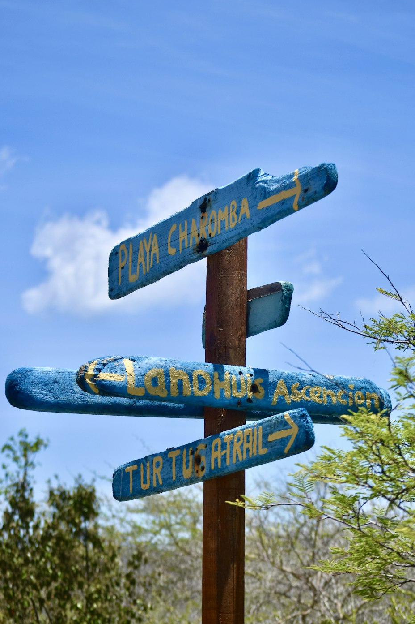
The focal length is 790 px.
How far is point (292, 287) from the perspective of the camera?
14.0ft

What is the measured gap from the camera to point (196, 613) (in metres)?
18.9

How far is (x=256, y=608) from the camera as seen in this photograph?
14184mm

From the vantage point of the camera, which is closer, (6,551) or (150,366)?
(150,366)

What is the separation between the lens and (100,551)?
36.0ft

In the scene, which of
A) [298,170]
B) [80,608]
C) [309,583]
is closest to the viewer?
[298,170]

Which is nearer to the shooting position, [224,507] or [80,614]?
[224,507]

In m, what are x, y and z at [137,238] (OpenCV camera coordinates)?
(-0.41, -0.43, 4.65)

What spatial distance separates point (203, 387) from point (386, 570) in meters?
1.42

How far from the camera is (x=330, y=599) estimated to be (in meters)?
12.0

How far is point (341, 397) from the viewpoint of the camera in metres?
4.33

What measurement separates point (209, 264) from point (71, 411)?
1129 millimetres

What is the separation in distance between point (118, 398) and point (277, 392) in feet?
2.70

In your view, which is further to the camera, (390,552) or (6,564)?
(6,564)

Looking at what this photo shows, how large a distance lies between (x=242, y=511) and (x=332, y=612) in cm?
902

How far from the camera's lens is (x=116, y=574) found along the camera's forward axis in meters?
11.0

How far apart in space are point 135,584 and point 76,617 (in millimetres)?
947

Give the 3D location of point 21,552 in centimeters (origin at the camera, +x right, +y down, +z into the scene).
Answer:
(-248, 321, 1054)

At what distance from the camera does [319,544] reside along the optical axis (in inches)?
544

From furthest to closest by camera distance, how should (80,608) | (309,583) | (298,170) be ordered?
(309,583), (80,608), (298,170)

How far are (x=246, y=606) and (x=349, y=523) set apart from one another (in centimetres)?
1113

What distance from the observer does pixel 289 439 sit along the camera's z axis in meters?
3.34

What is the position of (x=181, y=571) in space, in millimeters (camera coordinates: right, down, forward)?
(-568, 5731, 17469)
